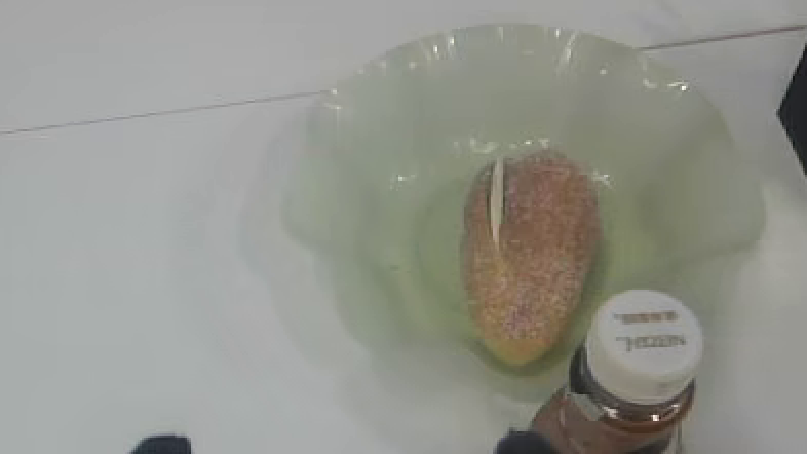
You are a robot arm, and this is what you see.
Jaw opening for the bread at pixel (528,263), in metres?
Close to 0.058 metres.
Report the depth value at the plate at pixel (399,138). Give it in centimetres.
I'd say 53.7 centimetres.
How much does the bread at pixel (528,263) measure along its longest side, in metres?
Looks like 0.098 metres.
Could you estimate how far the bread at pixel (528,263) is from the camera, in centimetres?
The depth is 44.3 centimetres.
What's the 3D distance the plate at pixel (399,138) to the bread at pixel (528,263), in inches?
My estimate is 4.9 inches.
